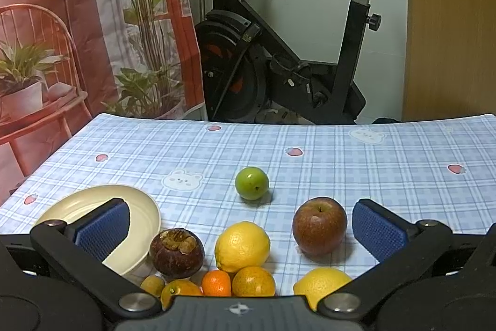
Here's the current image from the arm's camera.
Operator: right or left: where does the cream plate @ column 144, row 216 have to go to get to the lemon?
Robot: right
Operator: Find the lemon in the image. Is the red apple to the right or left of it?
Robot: right
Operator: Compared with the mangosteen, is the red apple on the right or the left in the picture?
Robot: right
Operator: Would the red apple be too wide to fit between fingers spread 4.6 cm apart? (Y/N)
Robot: Y
